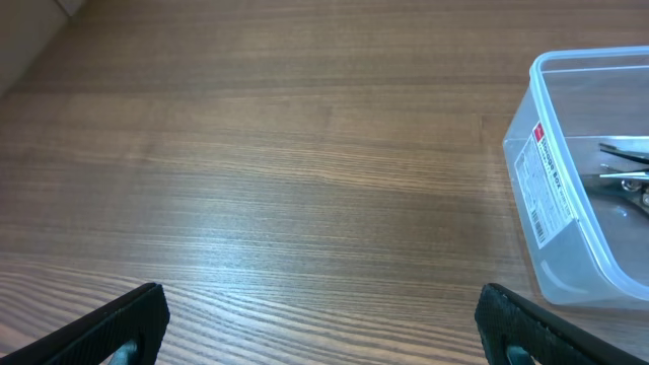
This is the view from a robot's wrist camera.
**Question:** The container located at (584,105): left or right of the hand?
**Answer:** Horizontally, the container is offset from the gripper to the right.

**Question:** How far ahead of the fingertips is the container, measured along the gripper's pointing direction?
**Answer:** The container lies ahead of the gripper tips, along the gripper axis, by 22.0 cm.

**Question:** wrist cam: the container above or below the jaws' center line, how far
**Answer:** In the gripper frame, the vertical correction needed to align with the container is 0.7 cm up.

